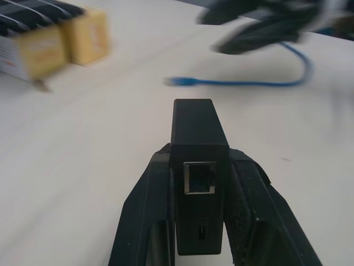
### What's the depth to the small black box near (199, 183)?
75mm

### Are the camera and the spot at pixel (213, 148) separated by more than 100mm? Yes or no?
No

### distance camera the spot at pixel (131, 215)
61mm

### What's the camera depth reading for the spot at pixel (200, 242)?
81mm

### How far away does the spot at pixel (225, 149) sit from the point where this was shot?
72mm

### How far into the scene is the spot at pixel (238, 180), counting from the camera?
68mm

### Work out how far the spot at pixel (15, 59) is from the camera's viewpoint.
235mm

